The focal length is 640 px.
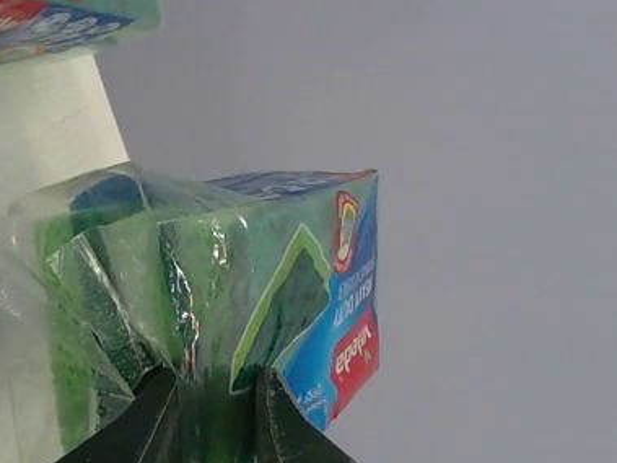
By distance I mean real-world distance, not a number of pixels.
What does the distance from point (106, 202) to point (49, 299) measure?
0.082 ft

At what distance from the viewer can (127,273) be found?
0.130 meters

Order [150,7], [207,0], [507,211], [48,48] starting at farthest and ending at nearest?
[507,211] > [207,0] > [150,7] > [48,48]

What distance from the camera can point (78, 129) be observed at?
0.285 meters

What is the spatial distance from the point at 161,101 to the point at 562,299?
320 millimetres

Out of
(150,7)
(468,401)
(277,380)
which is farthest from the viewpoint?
(468,401)

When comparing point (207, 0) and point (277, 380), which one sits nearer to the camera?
point (277, 380)

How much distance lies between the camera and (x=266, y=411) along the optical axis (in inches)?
4.50

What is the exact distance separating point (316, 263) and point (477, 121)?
0.300m

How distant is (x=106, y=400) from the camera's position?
0.443 ft

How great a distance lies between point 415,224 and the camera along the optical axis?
0.462 m

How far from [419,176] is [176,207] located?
0.327 metres

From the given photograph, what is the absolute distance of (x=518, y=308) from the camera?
1.582 feet

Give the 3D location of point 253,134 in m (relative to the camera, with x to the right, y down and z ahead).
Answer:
(-0.038, -0.066, 0.438)

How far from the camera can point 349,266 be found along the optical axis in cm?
18.6

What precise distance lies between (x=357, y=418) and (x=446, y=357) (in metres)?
0.093

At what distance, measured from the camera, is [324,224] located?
17.0 cm

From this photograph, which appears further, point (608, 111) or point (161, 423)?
point (608, 111)

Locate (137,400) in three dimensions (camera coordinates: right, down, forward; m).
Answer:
(-0.032, 0.032, 0.116)

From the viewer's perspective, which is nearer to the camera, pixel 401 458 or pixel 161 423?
pixel 161 423

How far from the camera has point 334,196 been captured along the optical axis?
0.579ft

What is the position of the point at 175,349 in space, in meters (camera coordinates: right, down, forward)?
(-0.028, 0.024, 0.128)

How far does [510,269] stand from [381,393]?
0.144m
